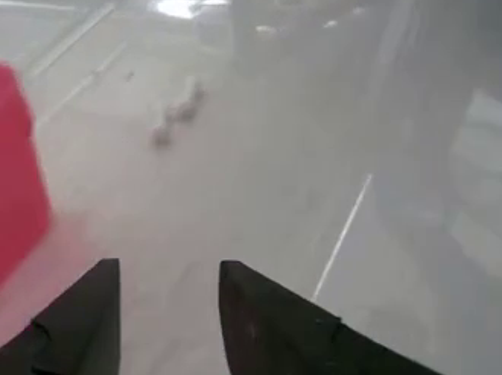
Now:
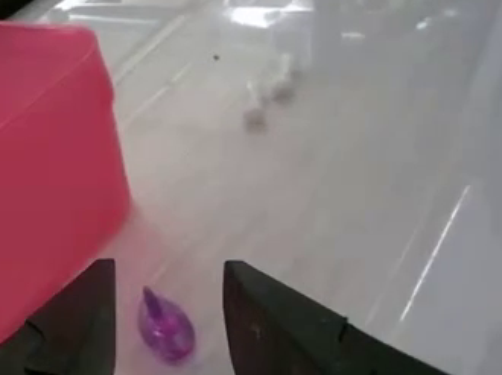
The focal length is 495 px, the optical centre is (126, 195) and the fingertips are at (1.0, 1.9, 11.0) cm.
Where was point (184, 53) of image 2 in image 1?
[111, 42]
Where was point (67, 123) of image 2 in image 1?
out of view
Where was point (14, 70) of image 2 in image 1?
out of view
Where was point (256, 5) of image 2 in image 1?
out of view
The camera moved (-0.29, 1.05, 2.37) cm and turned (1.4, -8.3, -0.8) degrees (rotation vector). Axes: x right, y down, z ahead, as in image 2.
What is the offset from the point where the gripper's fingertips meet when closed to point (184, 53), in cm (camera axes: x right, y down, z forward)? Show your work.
In image 1: (111, 42)
Lens distortion: small
Corrected for the turn = (111, 42) rotated by (-1.4, 8.3, 0.8) degrees = (185, 55)
Disparity in y = 55 - 53 = 2 px, too small to triangulate
Estimated depth ≈ 26.8 cm
Right of the camera = (x - centre x) * depth / focal length = (184 - 126) * 26.8 / 495 = 3.1 cm
Down from the camera = (y - centre y) * depth / focal length = (53 - 195) * 26.8 / 495 = -7.7 cm
Offset = (right, down, depth) - fingertips = (3.1, -7.7, 26.8) - (1.0, 1.9, 11.0) = (2.1, -9.6, 15.8) cm
Would the fingertips close on that exact spot? no
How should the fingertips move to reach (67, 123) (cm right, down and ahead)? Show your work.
In image 1: out of view, so can't triangulate
Estimated depth ≈ 14.7 cm
Right of the camera = (x - centre x) * depth / focal length = (67 - 126) * 14.7 / 495 = -1.8 cm
Down from the camera = (y - centre y) * depth / focal length = (123 - 195) * 14.7 / 495 = -2.1 cm
Offset = (right, down, depth) - fingertips = (-1.8, -2.1, 14.7) - (1.0, 1.9, 11.0) = (-2.8, -4.0, 3.7) cm
Would the fingertips close on that exact spot? no
